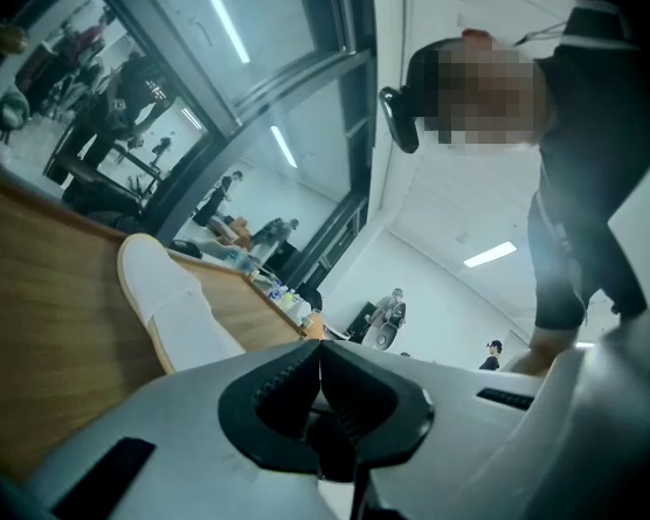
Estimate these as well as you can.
Prompt: Camera distance of the spot at pixel column 336, row 214?
Response: 2.24 m

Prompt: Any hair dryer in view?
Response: nope

Prompt: Give me the depth of the slipper at pixel column 166, row 305.
Response: 0.16 m

Prompt: Range to the spot at pixel column 427, row 290?
Response: 3.53 m

